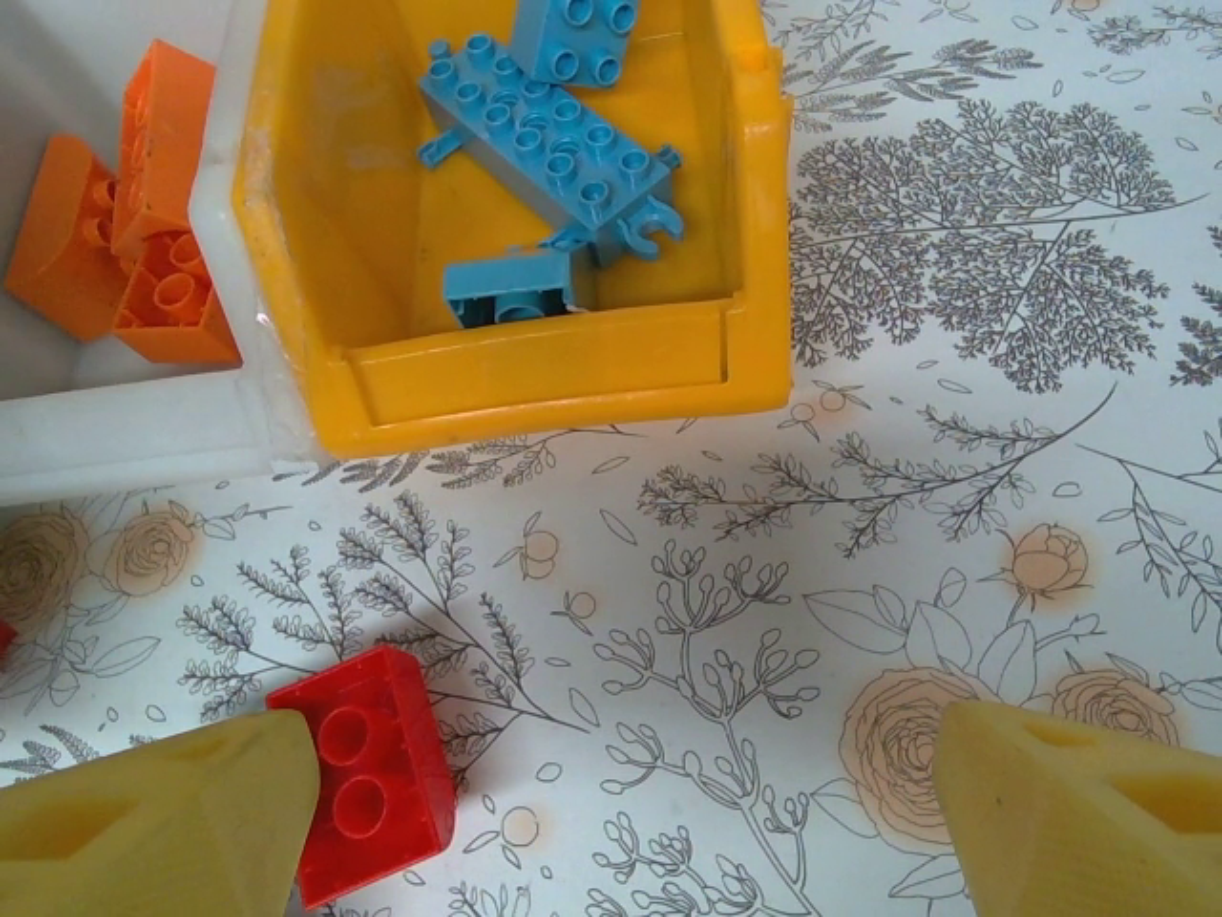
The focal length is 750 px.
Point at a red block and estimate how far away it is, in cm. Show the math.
Pixel: (384, 816)
Opposite edges: (330, 671), (386, 873)
Span in the image = √((386 − 330)² + (873 − 671)²) = 210 px
Physical span ≈ 4.6 cm
Distance from the camera = focal length × physical span / span in the image = 750 × 4.6 / 210 = 16.4 cm
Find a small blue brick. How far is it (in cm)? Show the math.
Pixel: (569, 42)
Opposite edges: (512, 43), (627, 43)
Span in the image = 627 − 512 = 115 px
Physical span ≈ 3.6 cm
Distance from the camera = focal length × physical span / span in the image = 750 × 3.6 / 115 = 23.5 cm
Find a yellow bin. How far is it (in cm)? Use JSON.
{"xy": [354, 230], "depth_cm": 20.2}
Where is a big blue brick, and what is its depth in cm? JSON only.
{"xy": [575, 170], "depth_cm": 22.5}
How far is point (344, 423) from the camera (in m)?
0.185
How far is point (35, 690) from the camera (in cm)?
20.9
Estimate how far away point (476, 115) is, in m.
0.244
